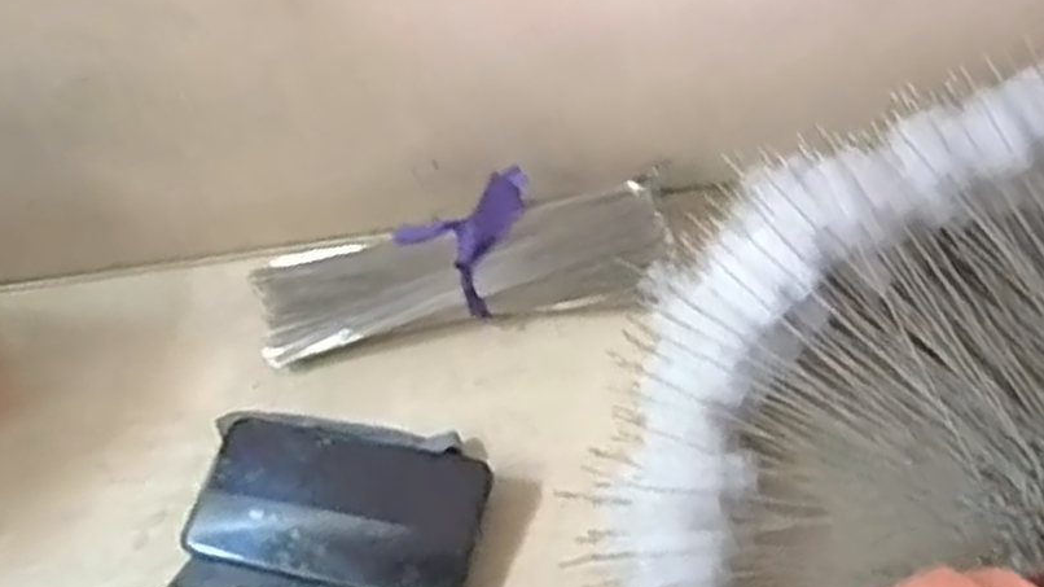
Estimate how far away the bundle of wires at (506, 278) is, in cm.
61.9
